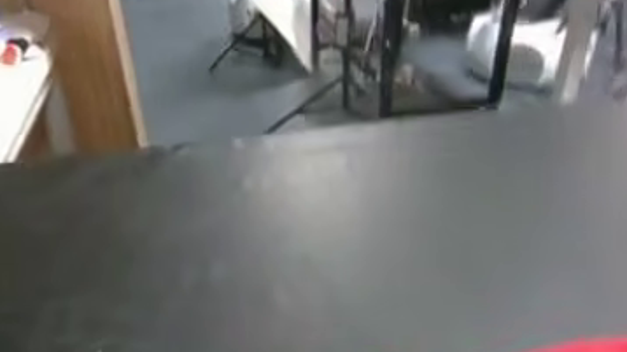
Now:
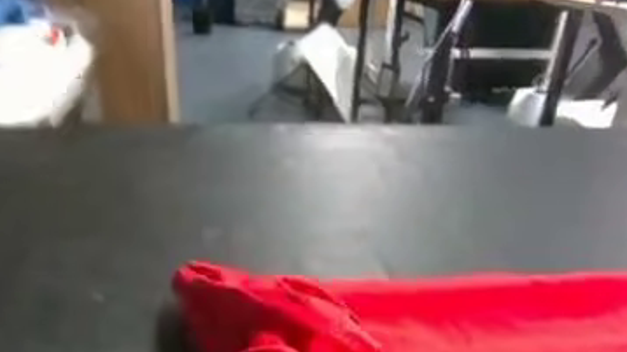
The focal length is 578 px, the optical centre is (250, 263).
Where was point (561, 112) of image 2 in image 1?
[517, 41]
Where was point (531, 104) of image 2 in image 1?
[487, 36]
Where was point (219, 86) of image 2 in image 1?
[177, 45]
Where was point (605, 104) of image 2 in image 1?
[558, 27]
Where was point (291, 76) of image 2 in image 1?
[248, 28]
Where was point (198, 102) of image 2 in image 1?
[157, 66]
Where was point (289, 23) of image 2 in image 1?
out of view
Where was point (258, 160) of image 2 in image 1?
[222, 183]
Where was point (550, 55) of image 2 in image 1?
out of view
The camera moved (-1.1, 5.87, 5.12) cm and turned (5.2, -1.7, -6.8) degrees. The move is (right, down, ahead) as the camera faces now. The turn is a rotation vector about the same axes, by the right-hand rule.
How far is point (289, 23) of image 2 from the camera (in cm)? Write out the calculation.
In image 1: out of view, so can't triangulate
Depth by eye ≈ 564.5 cm
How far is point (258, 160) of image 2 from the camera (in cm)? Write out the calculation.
In image 1: (222, 183)
Lens distortion: small
Corrected for the turn = (222, 183) rotated by (-5.2, 1.7, 6.8) degrees = (246, 234)
Parallax in y = 234 - 160 = 74 px
Pixels from centre = 234 - 263 = -29 px
Depth = (focal length × move down - pixels from centre × move ahead) / parallax = (578 × 5.87 - (-29) × 5.12) / 74 = (3392.86 - (-148.48)) / 74 = 3541.34 / 74 = 47.9 cm
